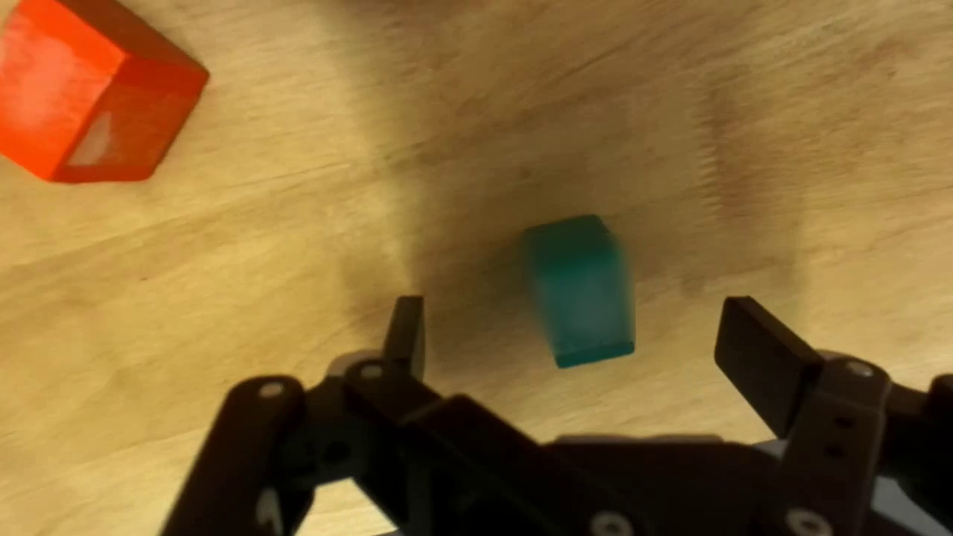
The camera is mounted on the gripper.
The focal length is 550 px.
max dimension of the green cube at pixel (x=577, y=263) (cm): 4.4
